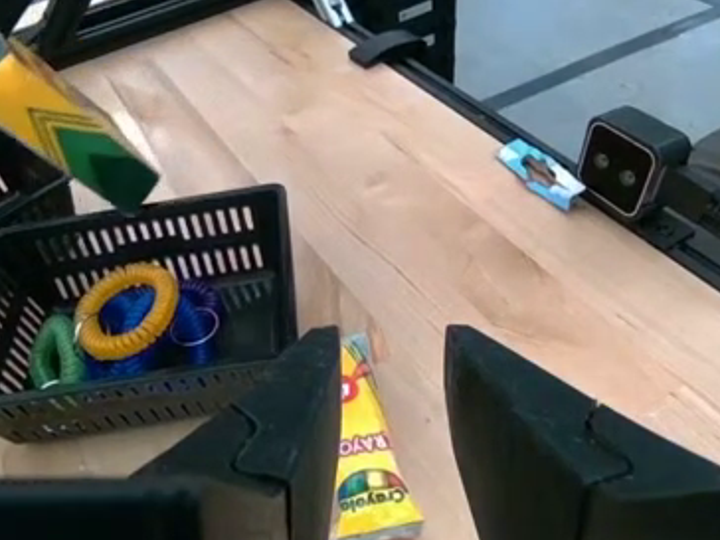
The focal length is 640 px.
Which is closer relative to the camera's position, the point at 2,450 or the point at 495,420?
the point at 495,420

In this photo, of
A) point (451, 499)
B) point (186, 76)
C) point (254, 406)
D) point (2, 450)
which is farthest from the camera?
point (186, 76)

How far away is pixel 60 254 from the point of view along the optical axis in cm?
33.4

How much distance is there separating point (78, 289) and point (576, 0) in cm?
237.7

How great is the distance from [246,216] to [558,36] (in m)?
2.079

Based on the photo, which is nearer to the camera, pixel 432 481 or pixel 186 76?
pixel 432 481

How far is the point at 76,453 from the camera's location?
296 millimetres

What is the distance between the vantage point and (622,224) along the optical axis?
362 millimetres

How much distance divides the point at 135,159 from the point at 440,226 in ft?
0.571

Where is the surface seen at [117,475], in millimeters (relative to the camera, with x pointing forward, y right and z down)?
(287, -109, 92)

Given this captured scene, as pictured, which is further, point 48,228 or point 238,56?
point 238,56

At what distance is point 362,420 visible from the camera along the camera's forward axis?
0.870ft

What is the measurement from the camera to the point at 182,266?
0.348 meters

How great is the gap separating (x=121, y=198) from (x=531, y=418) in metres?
0.271

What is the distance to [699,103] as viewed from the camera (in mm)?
1785

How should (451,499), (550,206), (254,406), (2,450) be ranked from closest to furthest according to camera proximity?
1. (254,406)
2. (451,499)
3. (2,450)
4. (550,206)

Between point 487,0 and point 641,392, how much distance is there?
237.7 cm

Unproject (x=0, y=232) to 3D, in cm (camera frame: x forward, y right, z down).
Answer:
(32.1, -18.5, -1.9)

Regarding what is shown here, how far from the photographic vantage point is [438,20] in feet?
2.444

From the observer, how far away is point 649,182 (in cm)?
33.1

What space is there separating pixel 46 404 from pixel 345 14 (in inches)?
17.26

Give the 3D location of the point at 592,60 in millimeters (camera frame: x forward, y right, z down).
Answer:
(2011, 729, -660)

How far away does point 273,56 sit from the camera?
1.786 ft
